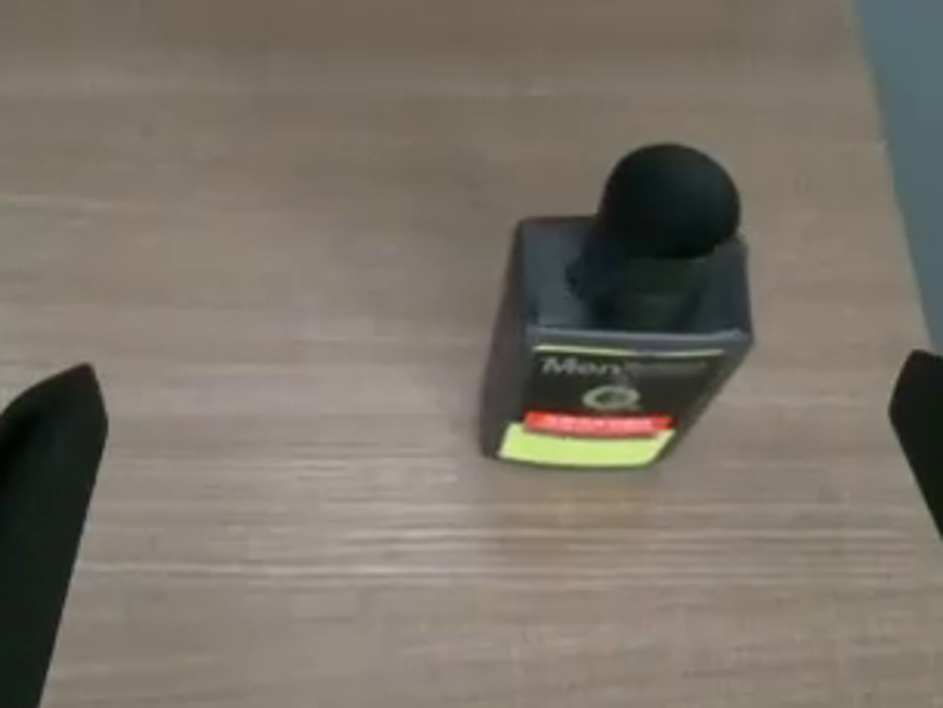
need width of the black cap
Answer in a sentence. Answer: The real-world width of the black cap is close to 2.7 centimeters.
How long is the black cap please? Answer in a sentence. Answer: Measured end to end, the black cap is approximately 4.4 centimeters.
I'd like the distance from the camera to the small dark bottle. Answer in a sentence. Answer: The small dark bottle has a depth from the camera of 24.8 centimeters.
